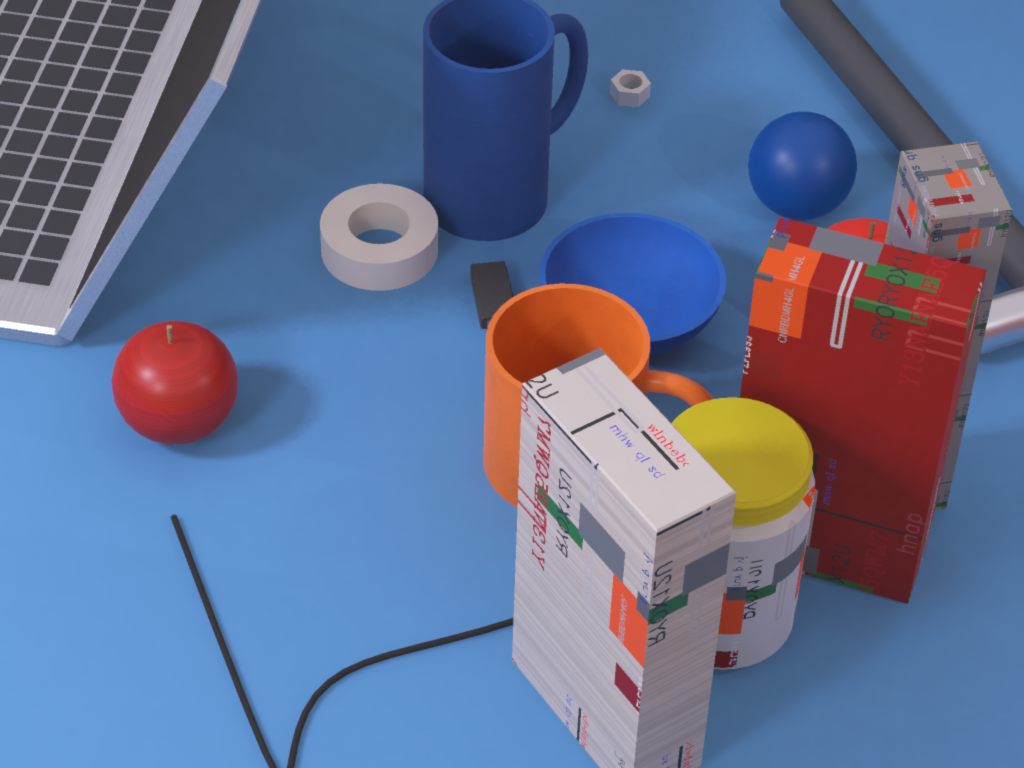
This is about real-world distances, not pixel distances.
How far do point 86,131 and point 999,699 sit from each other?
572 mm

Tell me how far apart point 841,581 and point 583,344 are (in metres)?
0.17

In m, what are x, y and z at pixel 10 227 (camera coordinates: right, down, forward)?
(-0.258, -0.081, 1.313)

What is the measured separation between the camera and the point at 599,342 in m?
1.21

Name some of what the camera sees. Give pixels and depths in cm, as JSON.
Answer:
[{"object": "box", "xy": [863, 389], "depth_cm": 108.4}]

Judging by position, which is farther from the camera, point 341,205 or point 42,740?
point 341,205

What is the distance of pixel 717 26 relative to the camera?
1.46 metres

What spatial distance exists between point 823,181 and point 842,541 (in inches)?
9.24

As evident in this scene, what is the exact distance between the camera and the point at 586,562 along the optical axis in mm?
1027

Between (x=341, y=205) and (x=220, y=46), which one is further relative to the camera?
(x=341, y=205)

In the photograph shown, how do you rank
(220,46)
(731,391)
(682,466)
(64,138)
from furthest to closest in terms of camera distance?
(64,138), (731,391), (220,46), (682,466)

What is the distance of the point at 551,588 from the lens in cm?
106.9

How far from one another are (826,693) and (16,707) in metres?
0.36

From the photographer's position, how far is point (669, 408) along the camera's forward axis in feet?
4.11

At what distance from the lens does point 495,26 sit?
4.293 feet

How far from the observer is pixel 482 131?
1.28 metres

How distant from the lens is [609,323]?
1199mm

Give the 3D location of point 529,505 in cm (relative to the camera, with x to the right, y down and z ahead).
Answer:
(0.7, 5.0, 105.4)
